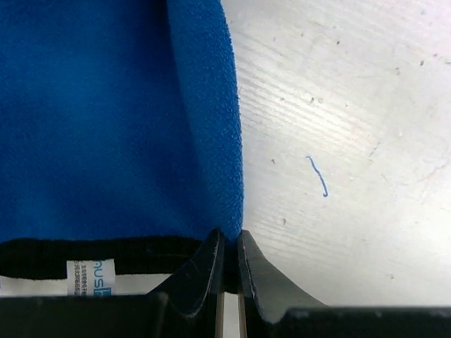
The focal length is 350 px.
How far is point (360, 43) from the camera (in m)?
0.171
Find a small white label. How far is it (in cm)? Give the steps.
Position in the image: (90, 278)
Opposite edges: (68, 279), (115, 277)
Span in the image = sqrt((115 - 68)^2 + (279 - 277)^2) = 47 px
Actual span ≈ 2.1 cm
Distance = focal length * actual span / span in the image = 350 * 2.1 / 47 = 15.6 cm
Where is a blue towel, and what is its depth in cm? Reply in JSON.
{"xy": [94, 127], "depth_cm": 15.5}
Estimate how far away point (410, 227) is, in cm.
19.1
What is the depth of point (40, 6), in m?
0.146
